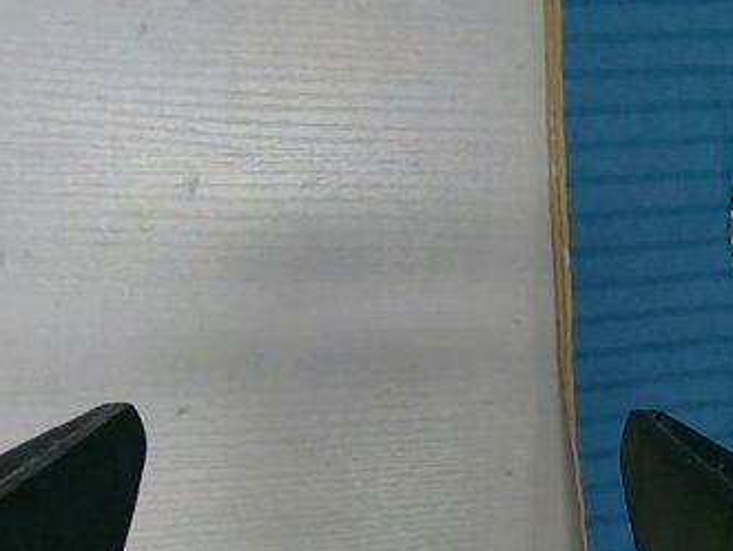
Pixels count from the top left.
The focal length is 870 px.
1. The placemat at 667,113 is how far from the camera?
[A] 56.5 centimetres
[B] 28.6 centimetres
B
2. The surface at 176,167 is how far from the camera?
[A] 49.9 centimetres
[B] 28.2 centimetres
B
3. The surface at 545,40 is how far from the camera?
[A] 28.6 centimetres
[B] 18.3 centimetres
A
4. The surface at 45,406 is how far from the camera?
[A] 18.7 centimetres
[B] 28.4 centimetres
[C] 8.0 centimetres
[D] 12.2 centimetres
B
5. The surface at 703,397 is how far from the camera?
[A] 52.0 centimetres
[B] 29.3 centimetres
B
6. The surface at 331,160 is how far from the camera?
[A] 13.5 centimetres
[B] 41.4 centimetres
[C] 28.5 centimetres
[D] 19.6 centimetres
C
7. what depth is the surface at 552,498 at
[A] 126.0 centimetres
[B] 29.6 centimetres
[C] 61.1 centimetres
B
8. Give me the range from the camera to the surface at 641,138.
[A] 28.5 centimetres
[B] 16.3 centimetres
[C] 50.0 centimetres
A
